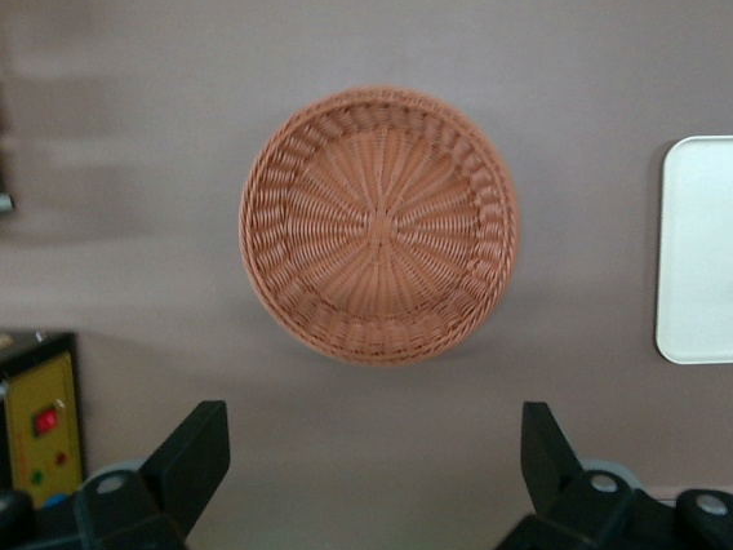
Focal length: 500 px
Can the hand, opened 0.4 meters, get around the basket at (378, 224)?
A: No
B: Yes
B
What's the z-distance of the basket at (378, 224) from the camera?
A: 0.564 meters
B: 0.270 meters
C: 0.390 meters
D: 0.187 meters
A
